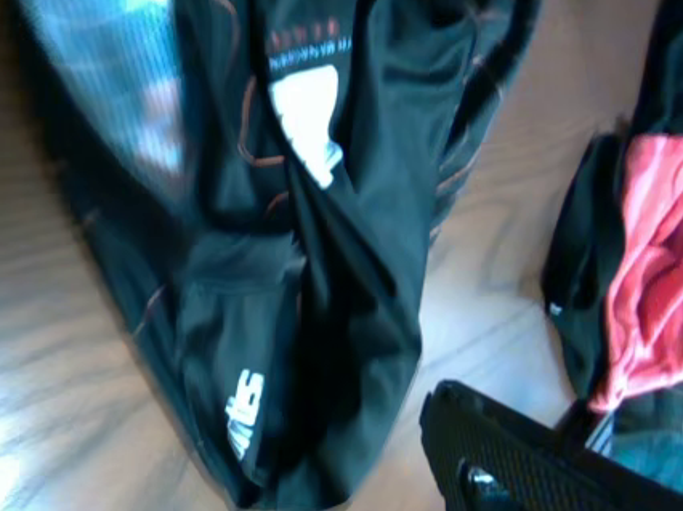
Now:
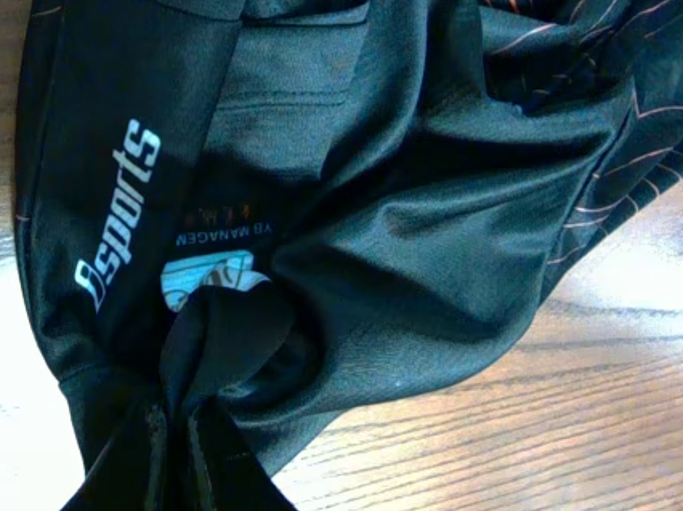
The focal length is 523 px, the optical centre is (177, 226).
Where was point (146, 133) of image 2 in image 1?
out of view
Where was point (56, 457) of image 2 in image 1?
out of view
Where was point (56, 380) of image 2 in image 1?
out of view
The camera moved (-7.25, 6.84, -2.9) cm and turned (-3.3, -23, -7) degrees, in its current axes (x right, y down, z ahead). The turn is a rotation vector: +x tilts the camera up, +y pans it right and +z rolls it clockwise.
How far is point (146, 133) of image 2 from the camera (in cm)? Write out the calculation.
Same point in image 1: out of view, so can't triangulate
Depth by eye ≈ 13.2 cm
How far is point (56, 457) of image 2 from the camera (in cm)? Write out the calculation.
Same point in image 1: out of view, so can't triangulate
Depth by eye ≈ 15.9 cm
